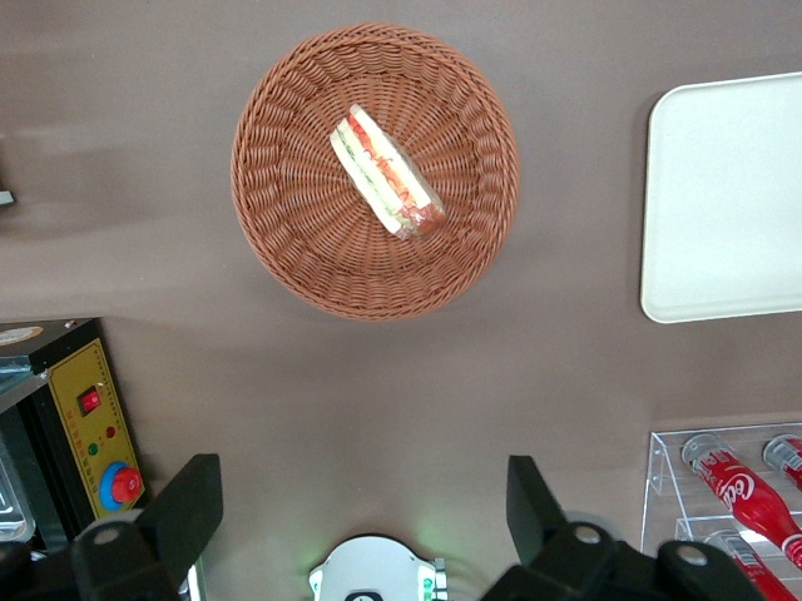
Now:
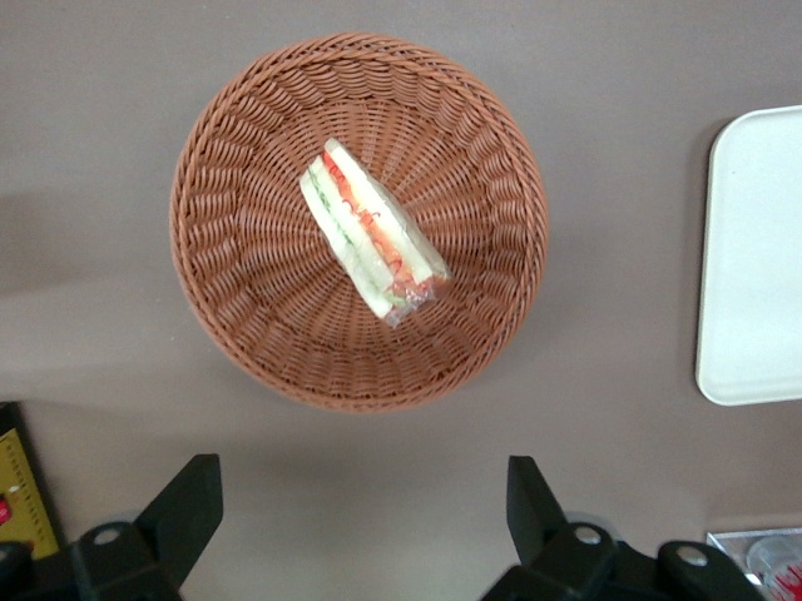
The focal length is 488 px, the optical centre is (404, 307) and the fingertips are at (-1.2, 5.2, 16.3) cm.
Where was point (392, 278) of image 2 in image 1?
[402, 204]
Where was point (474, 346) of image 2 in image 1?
[463, 268]
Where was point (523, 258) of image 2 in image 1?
[500, 198]
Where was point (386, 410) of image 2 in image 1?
[394, 318]
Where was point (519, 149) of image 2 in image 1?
[497, 113]
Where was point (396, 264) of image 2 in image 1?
[404, 195]
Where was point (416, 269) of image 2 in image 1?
[419, 199]
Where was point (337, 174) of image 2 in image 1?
[360, 131]
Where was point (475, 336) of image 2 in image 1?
[464, 261]
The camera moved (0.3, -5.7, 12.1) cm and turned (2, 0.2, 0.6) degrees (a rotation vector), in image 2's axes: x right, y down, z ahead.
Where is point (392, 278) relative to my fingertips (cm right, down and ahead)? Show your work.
In image 1: (402, 204)
Lens distortion: small
Without the rotation = (402, 204) rotated by (-2, -0.2, -0.6) degrees = (399, 222)
Shift in y = 222 - 278 = -56 px
Pixels from centre = 222 - 307 = -85 px
Depth = (focal length × move down - pixels from centre × move ahead) / shift = (488 × (-5.7) - (-85) × 12.1) / (-56) = (-2781.6 - (-1028.5)) / (-56) = -1753.1 / (-56) = 31.3 cm
Right of the camera = (x - centre x) × depth / focal length = (392 - 404) × 31.3 / 488 = -0.8 cm
Down from the camera = (y - centre y) × depth / focal length = (278 - 307) × 31.3 / 488 = -1.9 cm
Offset = (right, down, depth) - fingertips = (-0.8, -1.9, 31.3) - (-1.2, 5.2, 16.3) = (0.4, -7.1, 15.0) cm
Between the fingers? no
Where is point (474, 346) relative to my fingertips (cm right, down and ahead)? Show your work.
In image 1: (463, 268)
Lens distortion: small
Without the rotation = (463, 268) rotated by (-2, -0.2, -0.6) degrees = (461, 285)
Shift in y = 285 - 346 = -61 px
Pixels from centre = 285 - 307 = -22 px
Depth = (focal length × move down - pixels from centre × move ahead) / shift = (488 × (-5.7) - (-22) × 12.1) / (-61) = (-2781.6 - (-266.2)) / (-61) = -2515.4 / (-61) = 41.2 cm
Right of the camera = (x - centre x) × depth / focal length = (474 - 404) × 41.2 / 488 = 5.9 cm
Down from the camera = (y - centre y) × depth / focal length = (346 - 307) × 41.2 / 488 = 3.3 cm
Offset = (right, down, depth) - fingertips = (5.9, 3.3, 41.2) - (-1.2, 5.2, 16.3) = (7.1, -1.9, 24.9) cm
Between the fingers? no
